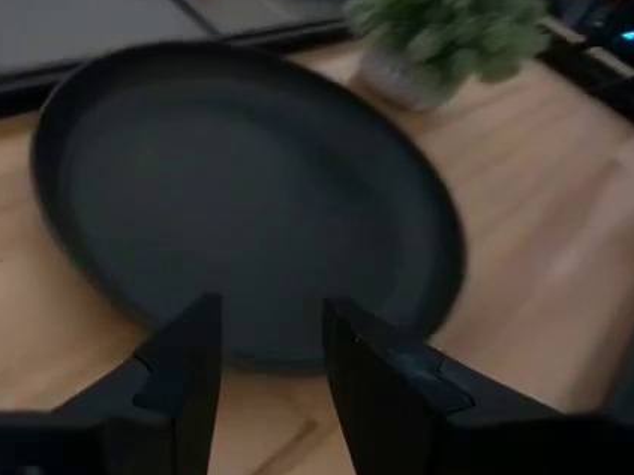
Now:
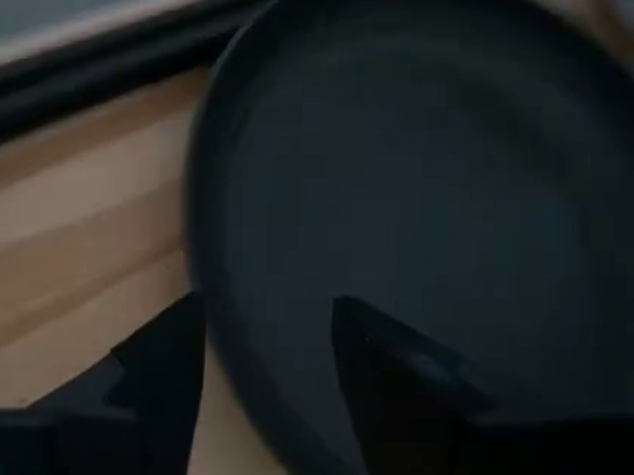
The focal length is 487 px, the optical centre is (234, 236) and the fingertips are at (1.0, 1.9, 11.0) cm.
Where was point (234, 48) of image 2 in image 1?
[61, 87]
